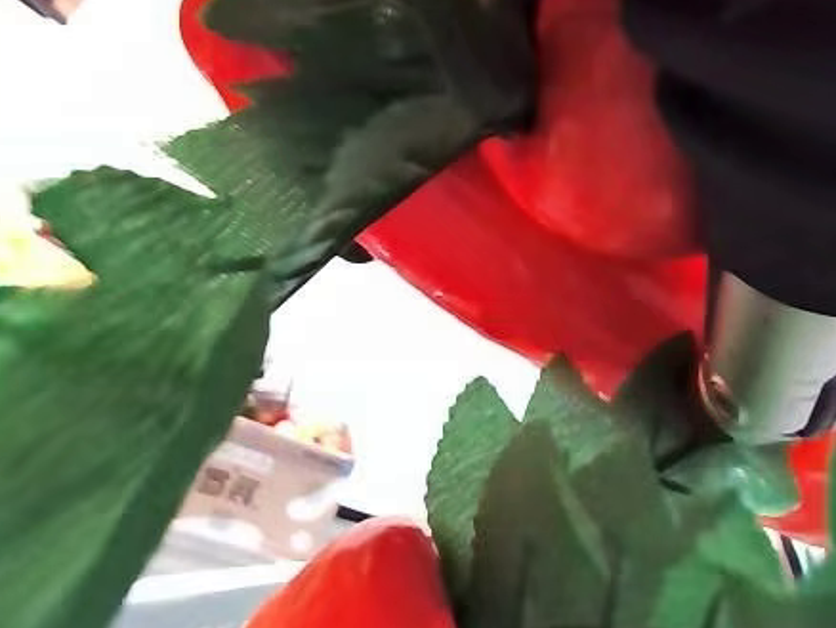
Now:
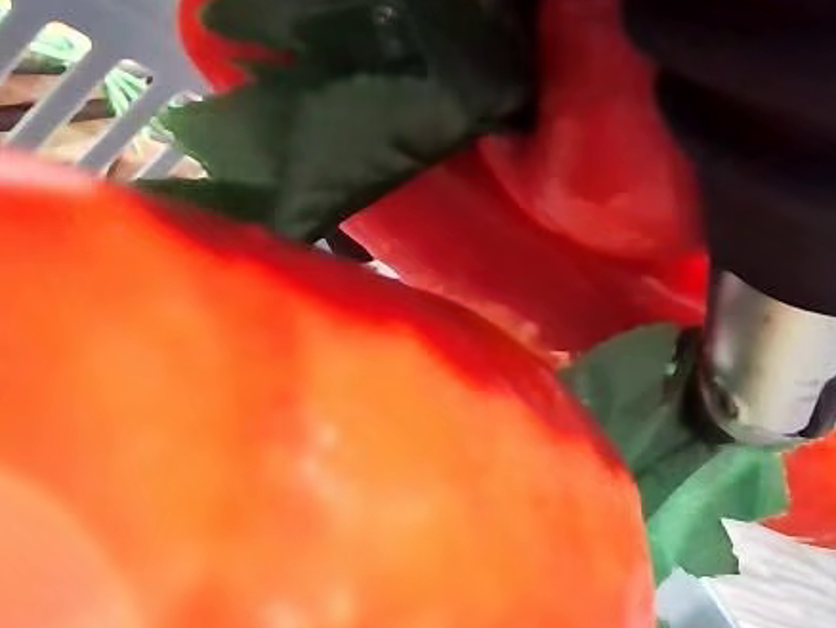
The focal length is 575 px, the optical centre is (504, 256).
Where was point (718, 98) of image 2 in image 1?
on the gripper
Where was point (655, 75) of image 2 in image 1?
on the gripper
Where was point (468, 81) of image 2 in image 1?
moved
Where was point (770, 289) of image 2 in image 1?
on the gripper
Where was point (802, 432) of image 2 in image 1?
on the gripper
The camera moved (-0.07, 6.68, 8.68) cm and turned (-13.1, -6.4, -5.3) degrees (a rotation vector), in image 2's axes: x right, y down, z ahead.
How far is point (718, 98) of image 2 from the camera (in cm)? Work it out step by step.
Same point in image 1: it moves with the camera, so can't triangulate
Depth by eye ≈ 6.4 cm
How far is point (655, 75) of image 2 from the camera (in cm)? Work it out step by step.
Same point in image 1: it moves with the camera, so can't triangulate
Depth by eye ≈ 7.2 cm
